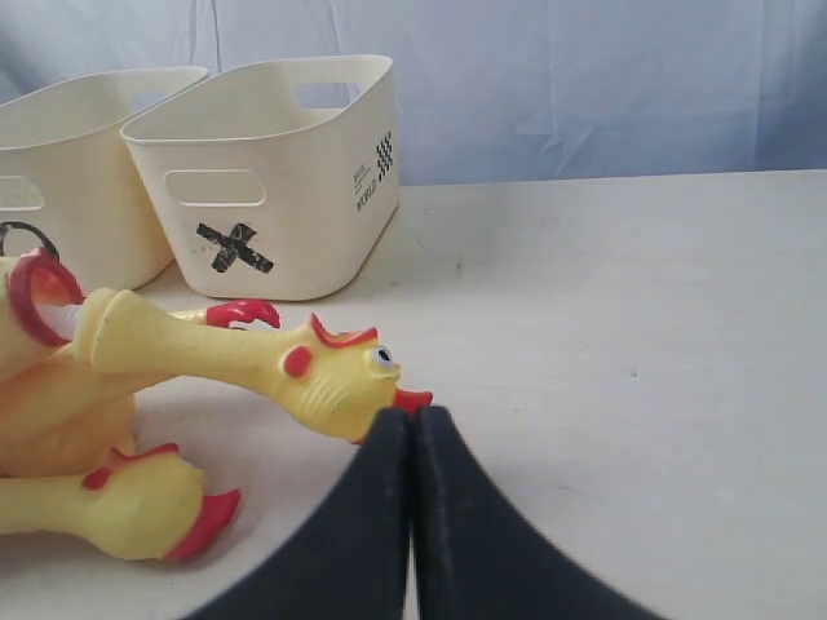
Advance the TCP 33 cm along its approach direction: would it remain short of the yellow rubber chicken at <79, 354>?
no
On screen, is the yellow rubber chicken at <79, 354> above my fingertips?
yes
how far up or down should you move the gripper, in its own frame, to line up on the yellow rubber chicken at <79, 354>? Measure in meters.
down: 0.063 m
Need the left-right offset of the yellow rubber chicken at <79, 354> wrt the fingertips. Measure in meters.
left: 0.151 m
